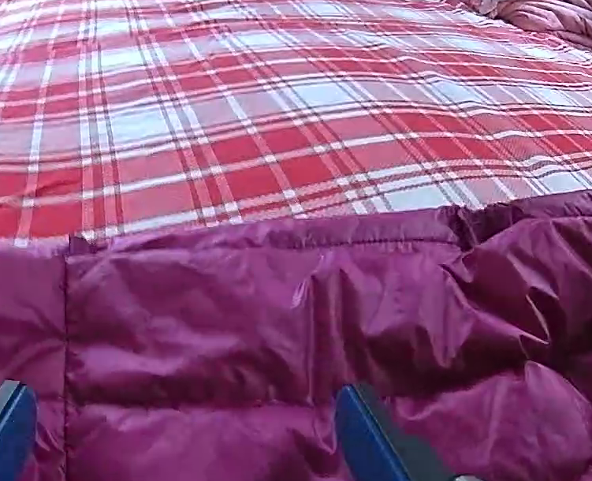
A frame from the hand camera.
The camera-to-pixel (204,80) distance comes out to 17 in.
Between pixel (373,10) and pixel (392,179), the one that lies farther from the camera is pixel (373,10).
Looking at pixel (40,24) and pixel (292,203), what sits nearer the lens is pixel (292,203).
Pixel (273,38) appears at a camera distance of 21 in.
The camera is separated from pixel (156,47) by 20 in.
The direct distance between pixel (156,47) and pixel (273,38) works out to 5 in.
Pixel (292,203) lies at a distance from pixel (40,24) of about 22 in.
